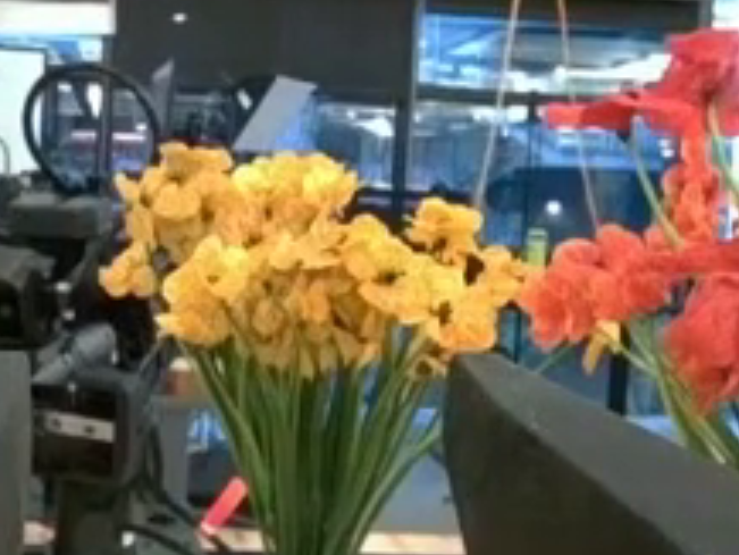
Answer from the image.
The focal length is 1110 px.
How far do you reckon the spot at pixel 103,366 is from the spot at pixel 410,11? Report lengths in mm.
4655 mm
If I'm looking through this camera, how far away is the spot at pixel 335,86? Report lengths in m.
4.99 m
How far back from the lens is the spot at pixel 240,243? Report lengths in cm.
45 cm
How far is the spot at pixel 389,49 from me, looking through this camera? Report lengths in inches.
198 in
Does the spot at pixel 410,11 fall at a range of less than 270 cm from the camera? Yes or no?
no
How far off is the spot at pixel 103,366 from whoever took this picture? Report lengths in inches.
23 in
